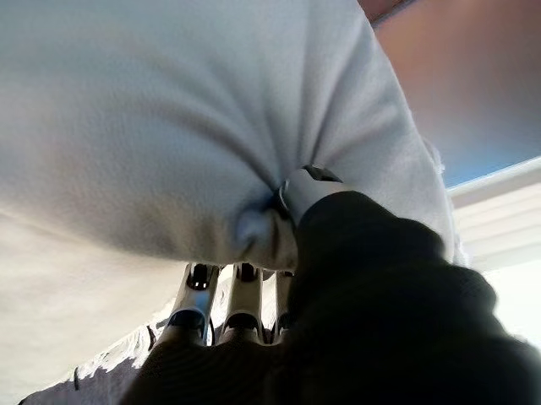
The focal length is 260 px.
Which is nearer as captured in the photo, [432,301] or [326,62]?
[432,301]

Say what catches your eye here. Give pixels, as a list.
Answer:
- cushion (170, 109)

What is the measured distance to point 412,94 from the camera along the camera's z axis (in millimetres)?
915

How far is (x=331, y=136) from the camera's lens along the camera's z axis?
0.114 metres

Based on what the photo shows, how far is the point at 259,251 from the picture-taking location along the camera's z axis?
9.1cm

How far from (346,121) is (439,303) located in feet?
0.287

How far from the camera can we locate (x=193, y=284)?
0.106 m

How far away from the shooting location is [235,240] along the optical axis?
0.090 meters

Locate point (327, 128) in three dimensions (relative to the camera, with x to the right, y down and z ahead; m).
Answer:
(0.028, -0.033, 0.113)

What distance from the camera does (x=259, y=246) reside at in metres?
0.091

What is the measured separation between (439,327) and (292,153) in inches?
3.16

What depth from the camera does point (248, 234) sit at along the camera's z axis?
8.9cm

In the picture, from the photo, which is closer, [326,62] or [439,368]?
[439,368]

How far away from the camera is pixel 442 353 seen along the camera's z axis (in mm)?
41

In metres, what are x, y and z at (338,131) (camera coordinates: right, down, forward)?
(0.033, -0.033, 0.114)

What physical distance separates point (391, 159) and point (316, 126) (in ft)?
0.124
